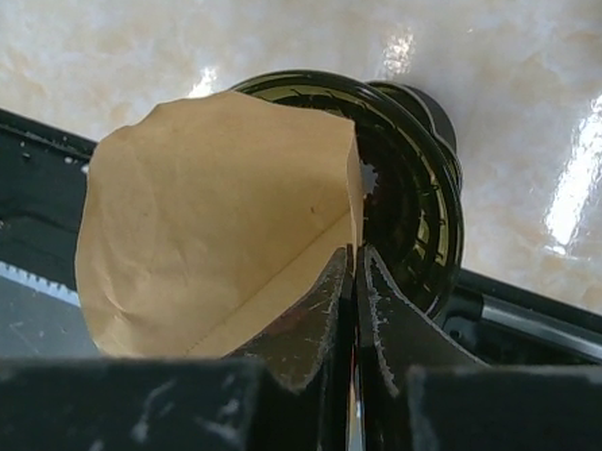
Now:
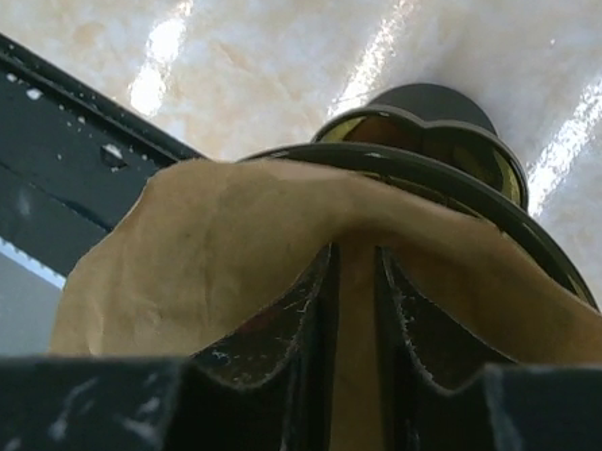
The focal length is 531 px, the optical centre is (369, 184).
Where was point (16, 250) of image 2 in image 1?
hidden
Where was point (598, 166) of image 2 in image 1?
[532, 118]
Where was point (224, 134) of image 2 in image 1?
hidden
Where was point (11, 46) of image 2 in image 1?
[64, 138]
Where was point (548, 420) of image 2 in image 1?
on the gripper
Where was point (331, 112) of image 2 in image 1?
hidden
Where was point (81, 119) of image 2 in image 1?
hidden
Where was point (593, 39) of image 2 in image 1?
[498, 20]
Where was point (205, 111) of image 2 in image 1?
hidden
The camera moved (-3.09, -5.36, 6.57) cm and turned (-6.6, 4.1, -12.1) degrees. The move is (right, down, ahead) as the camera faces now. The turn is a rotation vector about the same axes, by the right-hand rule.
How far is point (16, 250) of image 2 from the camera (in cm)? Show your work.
Match in image 1: hidden, so can't triangulate
Depth by eye ≈ 37.5 cm
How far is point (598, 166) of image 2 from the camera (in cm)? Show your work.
Match in image 1: (532, 118)
Lens distortion: small
Corrected for the turn = (532, 118) rotated by (6.6, -4.1, 12.1) degrees = (510, 89)
Disparity in x = 510 − 598 = -88 px
Pixels from centre = 510 − 369 = 141 px
Depth = (focal length × move right − pixels from centre × move ahead) / disparity = (531 × (-3.09) − 141 × 6.57) / (-88) = (-1640.79 − 926.37) / (-88) = -2567.16 / (-88) = 29.2 cm
